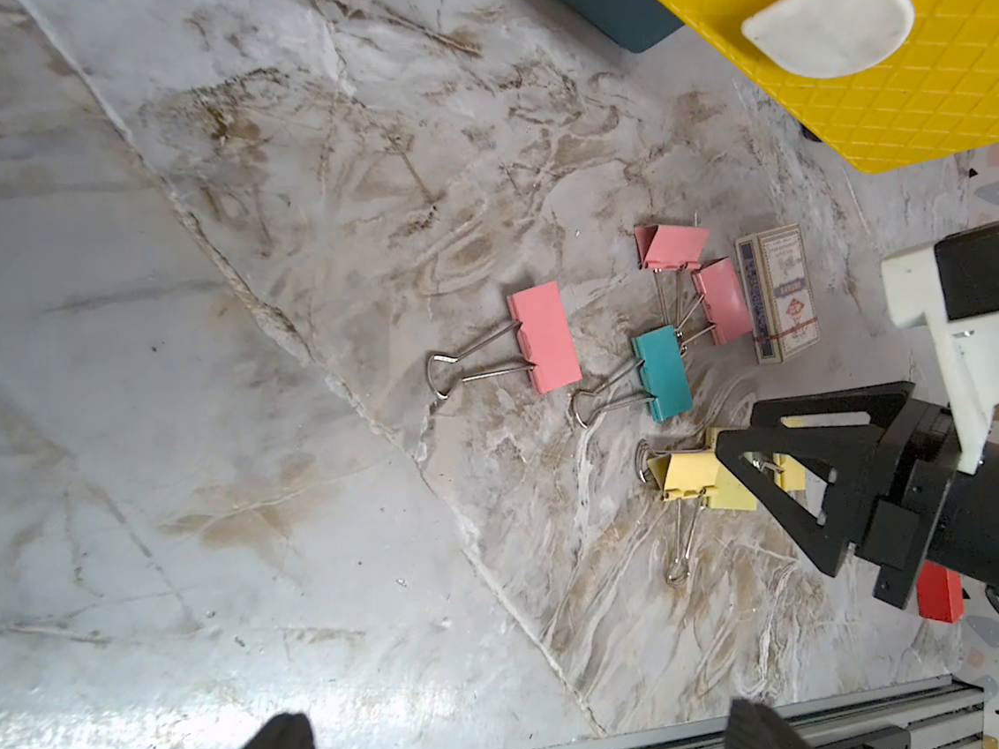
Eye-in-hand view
<question>if the hand moves 12 centimetres straight ahead, does it still fall short of the pink binder clip at column 536, row 308
(Y/N)</question>
<answer>Y</answer>
